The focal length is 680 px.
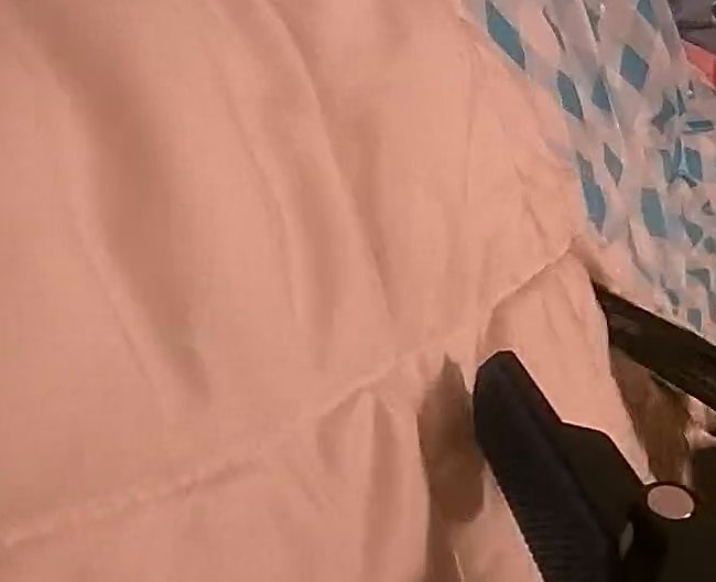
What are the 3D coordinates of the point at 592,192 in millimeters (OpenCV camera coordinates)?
(202, -77, 557)

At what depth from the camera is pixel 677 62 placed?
994 millimetres

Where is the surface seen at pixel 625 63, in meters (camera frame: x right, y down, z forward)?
(0.362, -0.282, 0.817)

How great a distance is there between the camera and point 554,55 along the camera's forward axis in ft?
2.075

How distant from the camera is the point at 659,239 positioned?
73.7cm

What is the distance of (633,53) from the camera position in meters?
0.828

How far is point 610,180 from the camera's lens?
25.19 inches

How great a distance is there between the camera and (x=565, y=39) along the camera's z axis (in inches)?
27.69

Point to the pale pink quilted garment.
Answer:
(137, 301)

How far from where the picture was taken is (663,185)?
814 millimetres

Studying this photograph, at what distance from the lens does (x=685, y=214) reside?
38.04 inches
